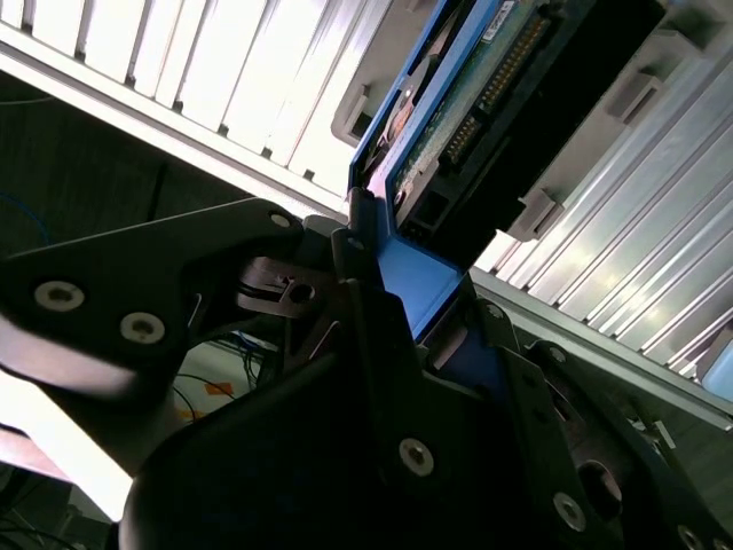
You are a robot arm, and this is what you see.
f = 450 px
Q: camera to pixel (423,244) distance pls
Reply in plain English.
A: In camera coordinates, pixel (423,244) has a depth of 13.2cm.
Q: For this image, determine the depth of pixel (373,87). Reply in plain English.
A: The estimated depth of pixel (373,87) from the camera is 35.1cm.
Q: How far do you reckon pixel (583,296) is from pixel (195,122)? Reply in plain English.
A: Pixel (583,296) and pixel (195,122) are 39.7cm apart.
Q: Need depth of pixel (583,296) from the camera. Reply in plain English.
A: Relative to the camera, pixel (583,296) sits at a depth of 45.1cm.
